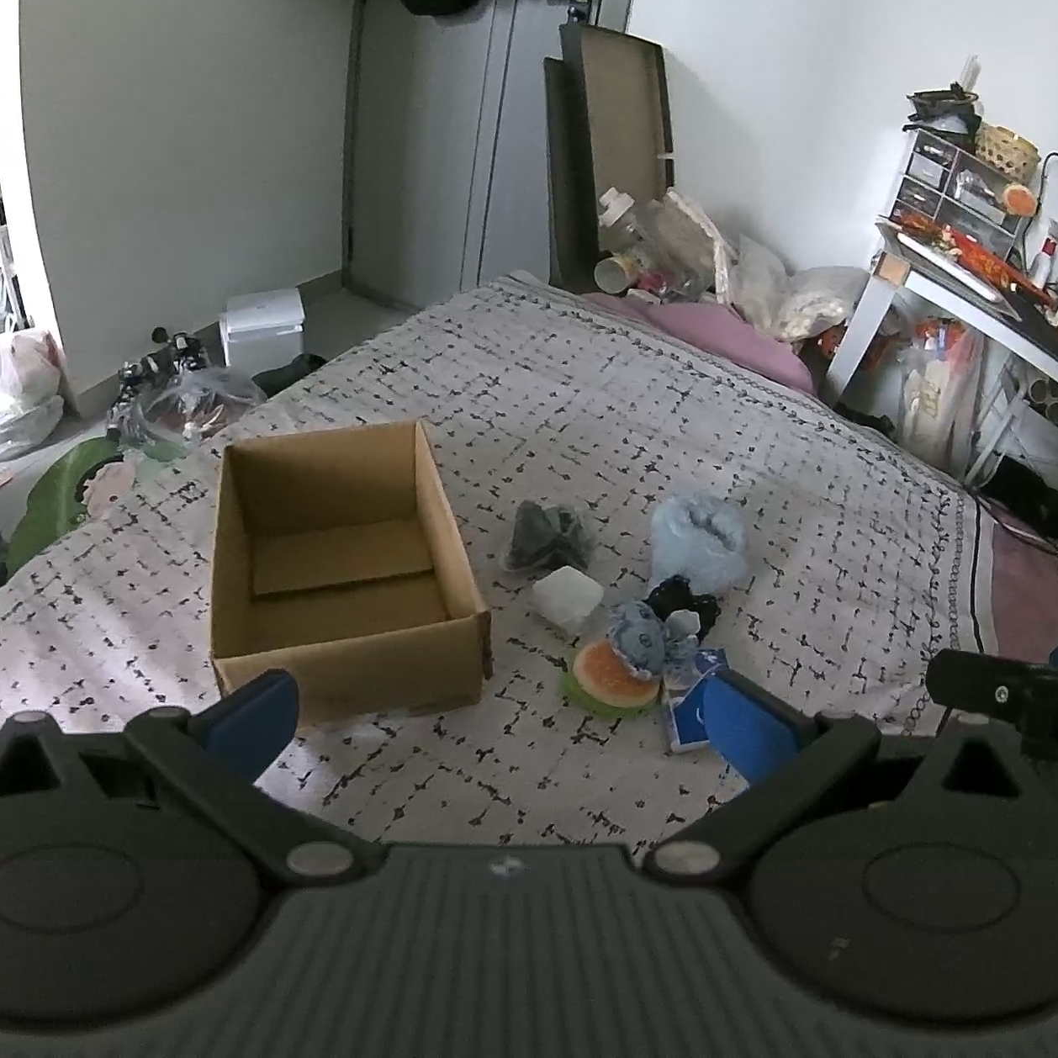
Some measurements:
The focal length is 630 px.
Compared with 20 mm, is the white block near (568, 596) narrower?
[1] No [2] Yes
[1] No
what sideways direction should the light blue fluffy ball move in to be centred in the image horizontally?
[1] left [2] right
[1] left
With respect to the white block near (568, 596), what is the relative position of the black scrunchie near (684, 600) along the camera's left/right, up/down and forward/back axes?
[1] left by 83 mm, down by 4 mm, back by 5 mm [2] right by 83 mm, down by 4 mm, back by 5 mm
[2] right by 83 mm, down by 4 mm, back by 5 mm
